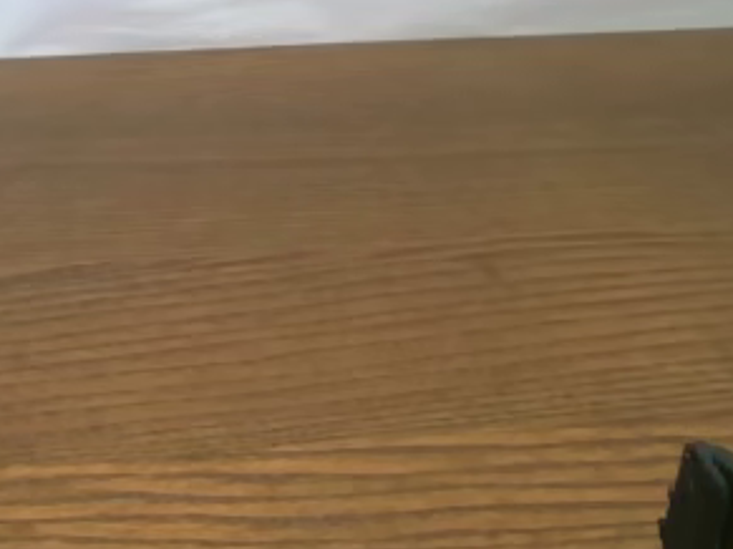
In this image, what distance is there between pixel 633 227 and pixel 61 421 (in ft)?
0.961

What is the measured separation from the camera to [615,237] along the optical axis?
1.402ft

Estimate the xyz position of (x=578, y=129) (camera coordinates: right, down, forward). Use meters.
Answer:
(0.127, -0.089, 0.518)

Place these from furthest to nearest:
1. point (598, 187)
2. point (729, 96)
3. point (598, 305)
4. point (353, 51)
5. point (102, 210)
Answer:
point (353, 51)
point (729, 96)
point (598, 187)
point (102, 210)
point (598, 305)

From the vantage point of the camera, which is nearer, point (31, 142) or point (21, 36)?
point (31, 142)

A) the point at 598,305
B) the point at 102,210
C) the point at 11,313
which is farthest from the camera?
the point at 102,210

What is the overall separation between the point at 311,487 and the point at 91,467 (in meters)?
0.080

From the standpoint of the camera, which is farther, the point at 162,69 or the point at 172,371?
the point at 162,69

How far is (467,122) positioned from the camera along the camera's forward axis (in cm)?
51.9

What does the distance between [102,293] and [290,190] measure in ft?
0.411

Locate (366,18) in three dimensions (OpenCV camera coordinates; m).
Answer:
(-0.001, -0.189, 0.605)

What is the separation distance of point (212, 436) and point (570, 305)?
173 mm

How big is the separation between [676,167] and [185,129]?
0.286 meters

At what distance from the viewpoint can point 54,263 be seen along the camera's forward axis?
0.388 metres

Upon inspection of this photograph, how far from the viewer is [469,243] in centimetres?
41.7

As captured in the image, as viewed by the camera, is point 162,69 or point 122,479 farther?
point 162,69

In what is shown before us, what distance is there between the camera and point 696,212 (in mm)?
450

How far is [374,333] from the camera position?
36.0 cm

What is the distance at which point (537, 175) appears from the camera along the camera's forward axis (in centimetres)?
47.3

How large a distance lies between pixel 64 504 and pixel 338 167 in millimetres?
252

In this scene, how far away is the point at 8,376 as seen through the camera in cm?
32.6

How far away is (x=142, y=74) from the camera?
0.555m

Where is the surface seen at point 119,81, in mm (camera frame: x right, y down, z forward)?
(-170, -132, 546)
